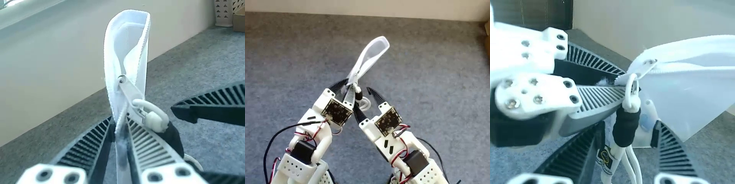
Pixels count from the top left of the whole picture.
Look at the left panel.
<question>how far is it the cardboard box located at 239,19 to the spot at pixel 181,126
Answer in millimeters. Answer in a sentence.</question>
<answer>The segment joining the cardboard box located at 239,19 and the spot at pixel 181,126 has a length of 446 millimeters.</answer>
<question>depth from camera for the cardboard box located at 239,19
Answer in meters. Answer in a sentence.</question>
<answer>Relative to the camera, the cardboard box located at 239,19 sits at a depth of 0.540 meters.</answer>
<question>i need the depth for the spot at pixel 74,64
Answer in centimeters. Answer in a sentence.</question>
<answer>The distance from the camera to the spot at pixel 74,64 is 47.2 centimeters.</answer>
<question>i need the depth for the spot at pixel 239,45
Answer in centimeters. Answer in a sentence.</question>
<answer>Measured from the camera, the spot at pixel 239,45 is 47.8 centimeters away.</answer>
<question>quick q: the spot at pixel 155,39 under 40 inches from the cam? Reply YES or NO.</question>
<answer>YES</answer>
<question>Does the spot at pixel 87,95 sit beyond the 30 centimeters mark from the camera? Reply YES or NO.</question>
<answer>YES</answer>
